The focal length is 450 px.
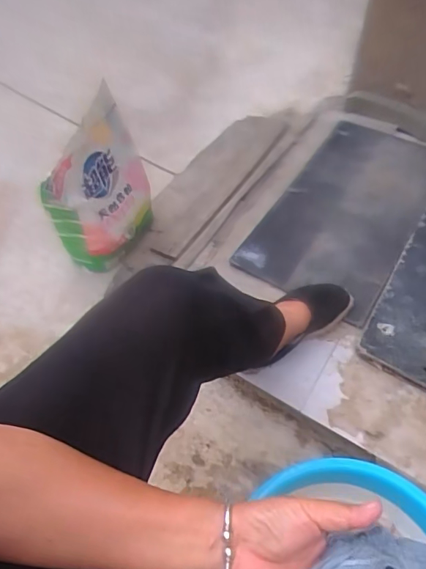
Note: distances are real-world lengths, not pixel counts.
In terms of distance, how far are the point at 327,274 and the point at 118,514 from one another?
0.631 meters

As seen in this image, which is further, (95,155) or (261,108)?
(261,108)

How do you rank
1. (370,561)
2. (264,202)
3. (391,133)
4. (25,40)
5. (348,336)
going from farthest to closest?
(25,40) > (391,133) > (264,202) > (348,336) > (370,561)

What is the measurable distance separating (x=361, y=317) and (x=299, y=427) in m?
0.225

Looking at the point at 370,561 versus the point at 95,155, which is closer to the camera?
the point at 370,561

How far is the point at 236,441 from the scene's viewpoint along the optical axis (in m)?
0.783

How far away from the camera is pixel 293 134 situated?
1137mm

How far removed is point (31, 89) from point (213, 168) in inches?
26.21

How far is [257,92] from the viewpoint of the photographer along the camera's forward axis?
50.22 inches

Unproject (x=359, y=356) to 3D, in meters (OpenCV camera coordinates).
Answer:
(0.252, 0.124, 0.777)

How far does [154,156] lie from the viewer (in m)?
1.219

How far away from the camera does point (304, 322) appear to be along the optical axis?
75.1cm

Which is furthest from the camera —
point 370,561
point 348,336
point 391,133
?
point 391,133

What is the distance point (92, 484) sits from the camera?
35.3 cm

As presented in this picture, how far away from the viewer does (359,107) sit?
45.99 inches

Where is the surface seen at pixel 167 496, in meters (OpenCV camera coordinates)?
(-0.036, 0.170, 0.365)

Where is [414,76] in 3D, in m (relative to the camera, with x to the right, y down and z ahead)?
(0.521, -0.536, 1.171)

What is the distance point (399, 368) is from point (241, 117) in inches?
32.34

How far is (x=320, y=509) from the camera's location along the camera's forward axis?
350mm

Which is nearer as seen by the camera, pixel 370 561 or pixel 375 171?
pixel 370 561

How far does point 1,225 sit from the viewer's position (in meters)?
1.066

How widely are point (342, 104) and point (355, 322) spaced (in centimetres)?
67.4

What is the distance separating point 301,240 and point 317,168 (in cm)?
26.9
